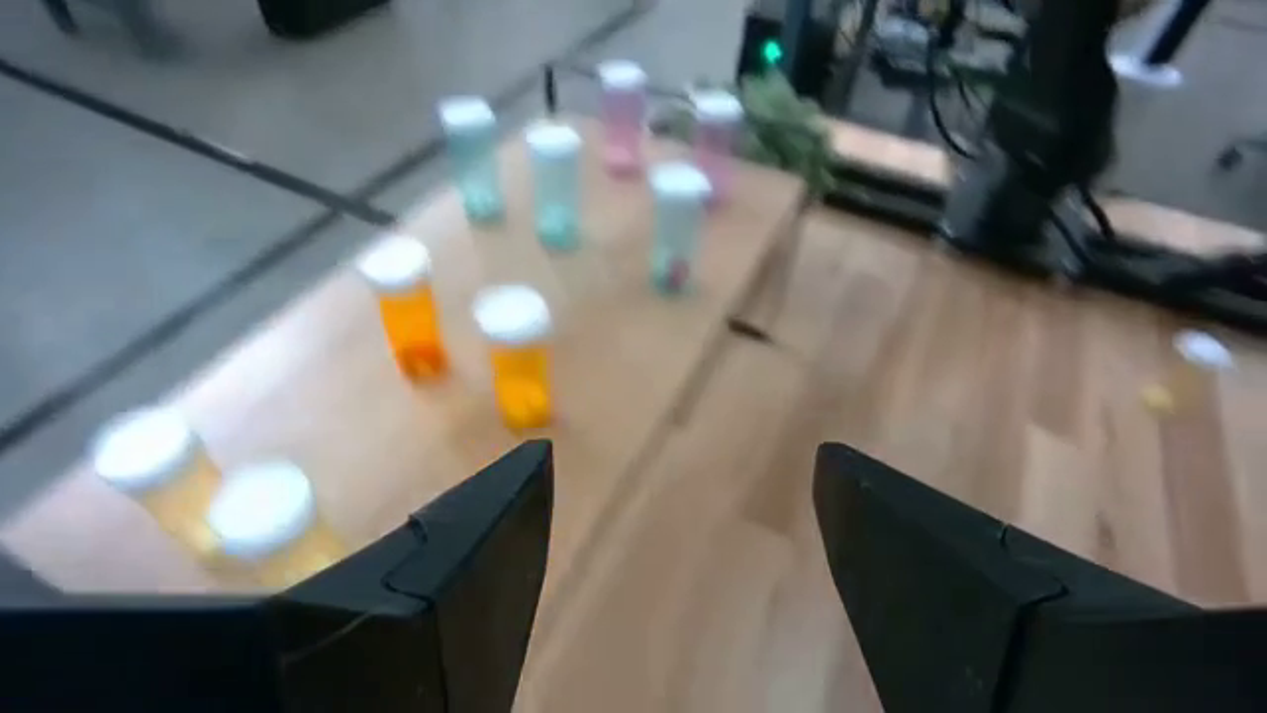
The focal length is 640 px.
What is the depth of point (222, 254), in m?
1.844
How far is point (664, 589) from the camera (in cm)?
38.2
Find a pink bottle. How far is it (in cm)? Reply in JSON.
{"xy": [622, 78], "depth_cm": 37.9}
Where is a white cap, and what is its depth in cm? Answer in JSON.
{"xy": [262, 513], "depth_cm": 17.6}
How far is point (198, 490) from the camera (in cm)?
20.1
